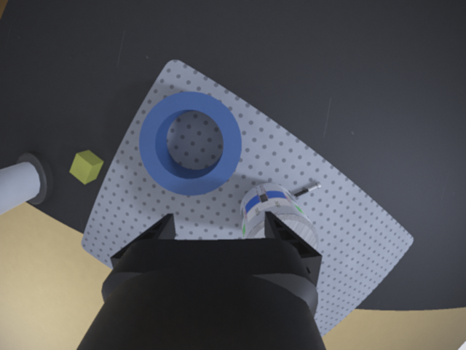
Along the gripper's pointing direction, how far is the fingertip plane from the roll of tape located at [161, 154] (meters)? The roll of tape located at [161, 154]: 0.110 m.
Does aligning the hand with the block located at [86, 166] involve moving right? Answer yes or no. no
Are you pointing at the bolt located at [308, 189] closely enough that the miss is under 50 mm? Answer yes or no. no
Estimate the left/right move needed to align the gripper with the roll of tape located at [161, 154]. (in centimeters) 7.3 cm to the left, roughly.
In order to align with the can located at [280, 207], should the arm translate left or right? Right, no doubt.
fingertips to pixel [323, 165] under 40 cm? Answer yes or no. yes
